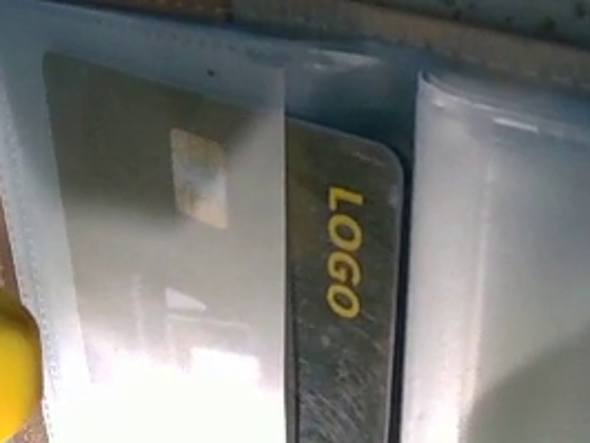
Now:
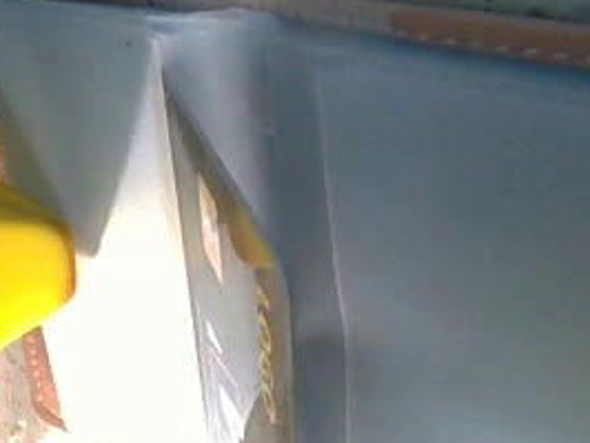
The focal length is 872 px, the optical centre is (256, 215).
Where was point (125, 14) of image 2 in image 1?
[235, 31]
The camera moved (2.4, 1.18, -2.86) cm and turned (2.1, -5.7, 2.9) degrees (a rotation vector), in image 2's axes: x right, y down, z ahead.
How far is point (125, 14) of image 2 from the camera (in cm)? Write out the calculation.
Match in image 1: (235, 31)
Lens distortion: small
Corrected for the turn = (235, 31) rotated by (-2.1, 5.7, -2.9) degrees = (313, 63)
Shift in x = 313 - 125 = 188 px
Pixels from centre = 313 - 256 = 57 px
Depth = (focal length × move right - pixels from centre × move ahead) / shift = (872 × 2.4 - 57 × (-2.86)) / 188 = (2092.8 - (-163.02)) / 188 = 2255.82 / 188 = 12.0 cm
